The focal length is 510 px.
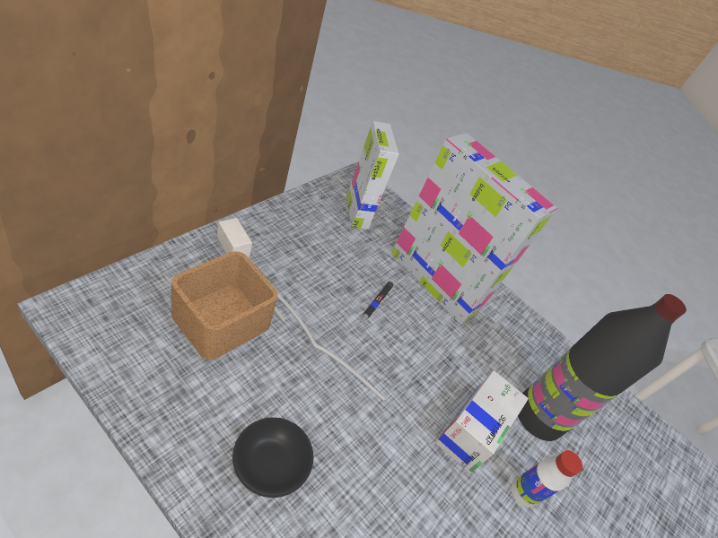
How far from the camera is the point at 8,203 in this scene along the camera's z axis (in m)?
0.85

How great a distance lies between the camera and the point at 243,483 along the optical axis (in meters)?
0.62

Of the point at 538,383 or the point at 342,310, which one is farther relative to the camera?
the point at 342,310

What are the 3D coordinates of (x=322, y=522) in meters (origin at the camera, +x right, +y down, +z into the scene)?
(-0.046, 0.319, 0.646)

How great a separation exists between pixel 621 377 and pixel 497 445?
0.608 ft

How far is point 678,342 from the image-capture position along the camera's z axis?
6.651ft

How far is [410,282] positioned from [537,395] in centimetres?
30.2

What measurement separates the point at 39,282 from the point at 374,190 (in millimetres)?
683

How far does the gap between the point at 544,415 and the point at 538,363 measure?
6.03 inches

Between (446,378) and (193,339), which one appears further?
(446,378)

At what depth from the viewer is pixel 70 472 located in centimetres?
115.4

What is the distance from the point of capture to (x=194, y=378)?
0.72 meters

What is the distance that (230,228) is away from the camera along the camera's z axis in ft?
2.87

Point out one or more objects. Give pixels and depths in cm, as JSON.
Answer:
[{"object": "marker", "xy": [377, 301], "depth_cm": 89.2}, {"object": "bottle", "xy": [546, 478], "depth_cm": 67.8}, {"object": "bin", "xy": [222, 301], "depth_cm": 81.5}, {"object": "box", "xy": [233, 237], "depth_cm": 86.4}]

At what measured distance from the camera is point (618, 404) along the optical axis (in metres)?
0.91

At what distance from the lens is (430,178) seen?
2.818 ft

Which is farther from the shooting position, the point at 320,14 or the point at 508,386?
the point at 320,14

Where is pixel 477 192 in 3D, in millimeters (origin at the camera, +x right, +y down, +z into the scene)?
(185, -119, 796)
